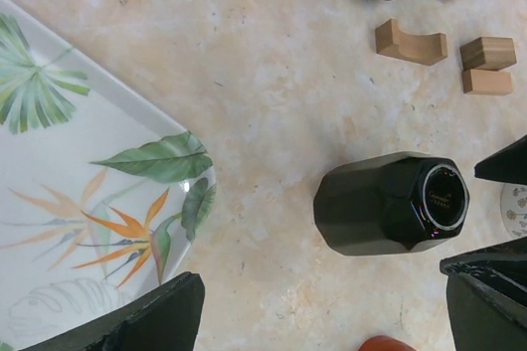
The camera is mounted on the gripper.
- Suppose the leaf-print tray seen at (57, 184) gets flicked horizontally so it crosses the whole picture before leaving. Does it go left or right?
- Right
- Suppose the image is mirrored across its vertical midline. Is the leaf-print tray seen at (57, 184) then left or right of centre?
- Right
